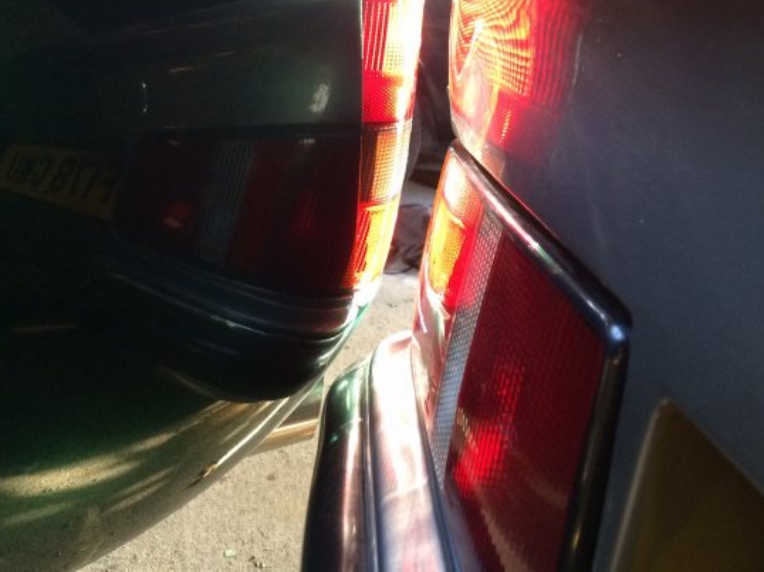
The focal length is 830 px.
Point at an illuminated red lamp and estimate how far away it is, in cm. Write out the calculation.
Pixel: (501, 379)
Opposite edges: (453, 152), (530, 567)
Size in the image = √((530 - 453)² + (567 - 152)²) = 422 px
Physical size ≈ 24.0 cm
Distance from the camera = focal length × physical size / size in the image = 830 × 24.0 / 422 = 47.2 cm
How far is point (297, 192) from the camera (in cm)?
56.1
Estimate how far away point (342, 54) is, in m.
0.554
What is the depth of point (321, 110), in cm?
55.4
